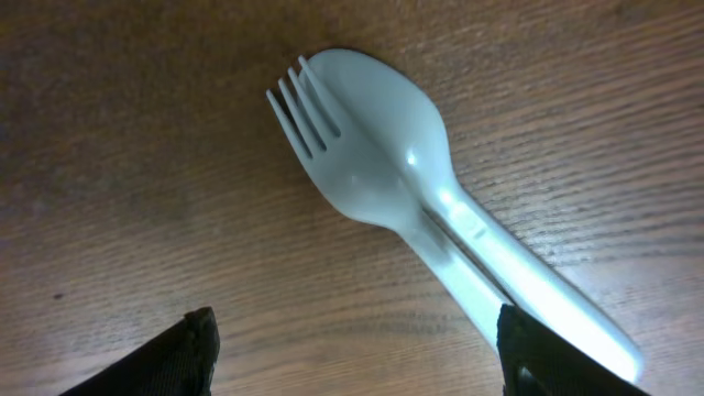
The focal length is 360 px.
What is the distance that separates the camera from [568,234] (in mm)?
120

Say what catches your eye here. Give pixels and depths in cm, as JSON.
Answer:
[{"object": "pale spork", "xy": [374, 143], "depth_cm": 10.7}]

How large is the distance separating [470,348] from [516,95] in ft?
0.30

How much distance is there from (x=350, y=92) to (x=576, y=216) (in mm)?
85

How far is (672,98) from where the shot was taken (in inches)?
4.18

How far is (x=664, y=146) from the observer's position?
0.363 feet

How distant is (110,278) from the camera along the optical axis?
127 millimetres

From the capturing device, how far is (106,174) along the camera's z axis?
0.379 feet

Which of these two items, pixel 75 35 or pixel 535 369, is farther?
pixel 75 35

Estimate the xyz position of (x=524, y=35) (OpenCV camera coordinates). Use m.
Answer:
(0.050, -0.046, 0.101)

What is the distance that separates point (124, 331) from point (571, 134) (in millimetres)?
171

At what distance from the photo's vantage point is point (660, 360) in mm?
135

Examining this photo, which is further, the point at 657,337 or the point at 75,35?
the point at 657,337

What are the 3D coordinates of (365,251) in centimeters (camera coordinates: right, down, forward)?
(0.6, 1.9, 12.2)

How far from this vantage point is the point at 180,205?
0.388 feet

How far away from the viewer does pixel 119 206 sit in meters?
0.12

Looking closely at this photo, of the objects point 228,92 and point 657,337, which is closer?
point 228,92

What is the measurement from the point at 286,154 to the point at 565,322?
0.12 metres
